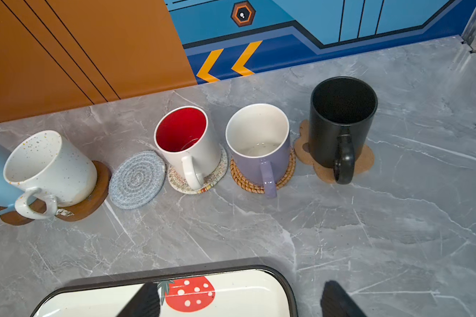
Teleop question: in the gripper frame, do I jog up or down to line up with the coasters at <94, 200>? down
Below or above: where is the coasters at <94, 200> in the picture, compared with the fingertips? above
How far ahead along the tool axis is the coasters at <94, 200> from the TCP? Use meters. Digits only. 0.280
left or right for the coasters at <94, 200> left
